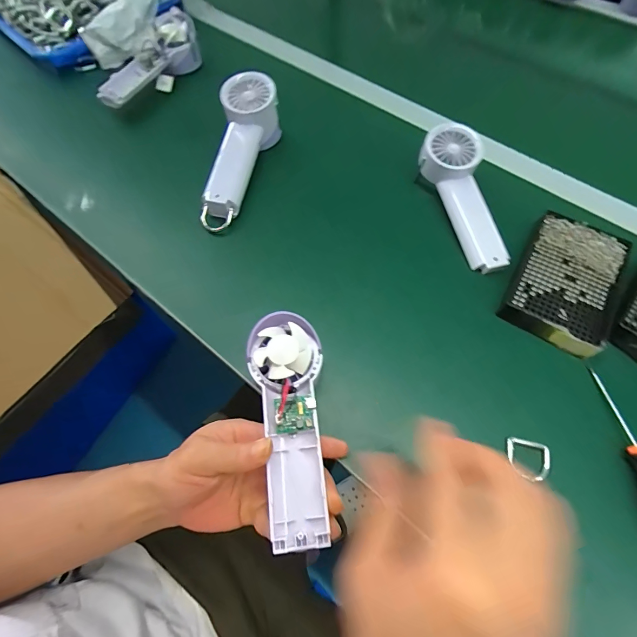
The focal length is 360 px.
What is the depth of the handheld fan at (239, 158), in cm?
41.1
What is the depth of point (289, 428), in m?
0.28
